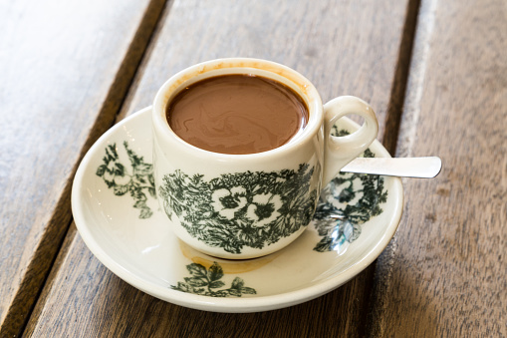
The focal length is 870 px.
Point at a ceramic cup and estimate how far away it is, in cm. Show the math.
Position in the image: (252, 179)
Edges: (164, 209), (372, 112)
Size in pixels = √((372 - 164)² + (209 - 112)²) = 230 px
Physical size ≈ 9.6 cm
Depth = focal length · physical size / size in pixels = 870 · 9.6 / 230 = 36.3 cm
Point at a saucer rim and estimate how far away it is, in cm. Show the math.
Position in the image: (211, 300)
Edges: (77, 225), (370, 264)
Size in pixels = √((370 - 77)² + (264 - 225)²) = 296 px
Physical size ≈ 11.7 cm
Depth = focal length · physical size / size in pixels = 870 · 11.7 / 296 = 34.4 cm
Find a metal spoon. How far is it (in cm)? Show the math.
Position in the image: (396, 167)
Edges: (344, 167), (441, 168)
Size in pixels = √((441 - 344)² + (168 - 167)²) = 97 px
Physical size ≈ 4.5 cm
Depth = focal length · physical size / size in pixels = 870 · 4.5 / 97 = 40.4 cm
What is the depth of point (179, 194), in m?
0.36
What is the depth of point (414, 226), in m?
0.41
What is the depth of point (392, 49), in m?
0.51
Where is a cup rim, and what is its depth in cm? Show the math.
Position in the image: (238, 68)
Edges: (154, 98), (320, 100)
Size in pixels = √((320 - 154)² + (100 - 98)²) = 166 px
Physical size ≈ 7.3 cm
Depth = focal length · physical size / size in pixels = 870 · 7.3 / 166 = 38.3 cm
